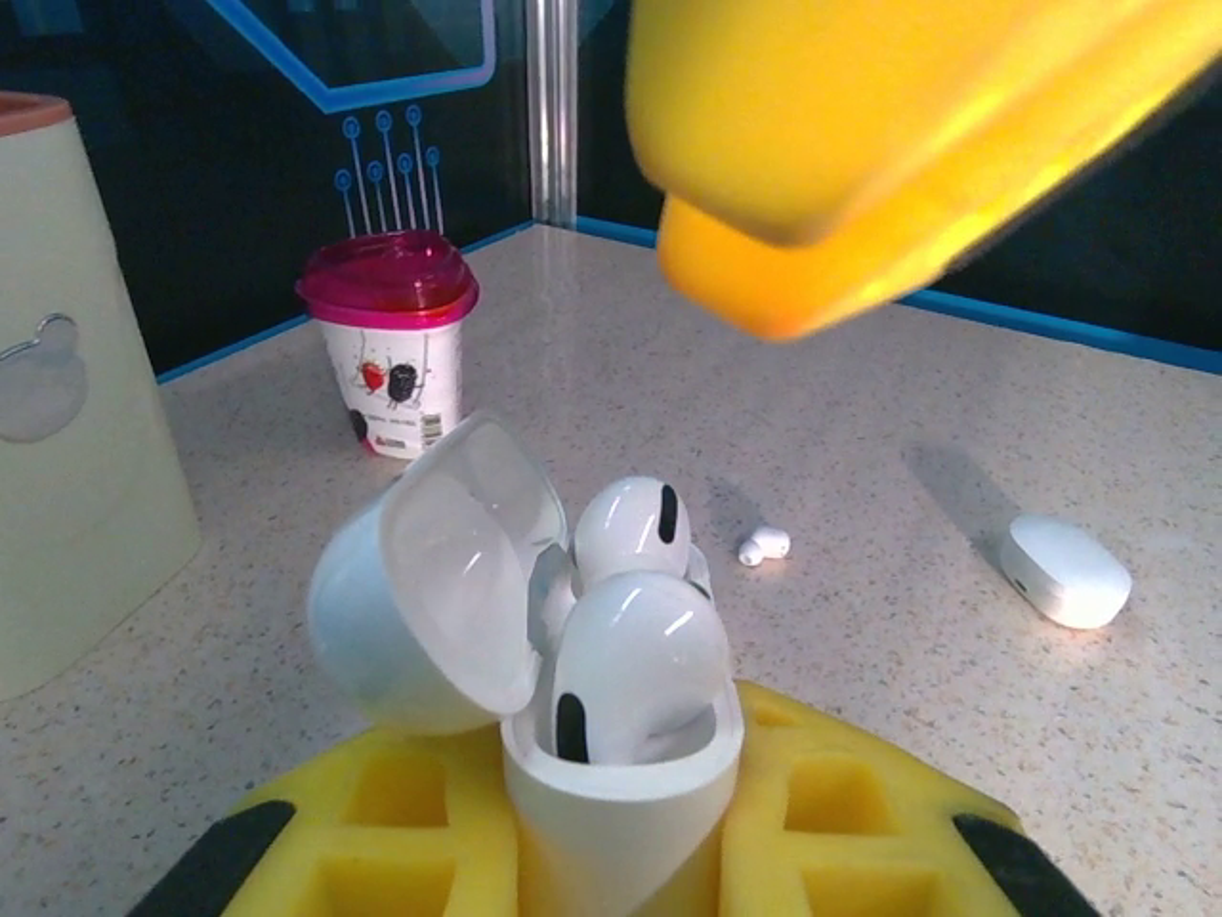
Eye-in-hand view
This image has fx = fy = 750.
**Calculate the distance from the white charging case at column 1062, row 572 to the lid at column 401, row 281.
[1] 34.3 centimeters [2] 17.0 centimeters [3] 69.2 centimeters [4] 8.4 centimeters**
1

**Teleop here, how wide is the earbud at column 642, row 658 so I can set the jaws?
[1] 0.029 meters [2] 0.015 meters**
2

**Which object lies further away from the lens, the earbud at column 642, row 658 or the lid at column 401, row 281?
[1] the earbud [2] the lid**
2

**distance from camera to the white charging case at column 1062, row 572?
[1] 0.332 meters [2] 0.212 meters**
1

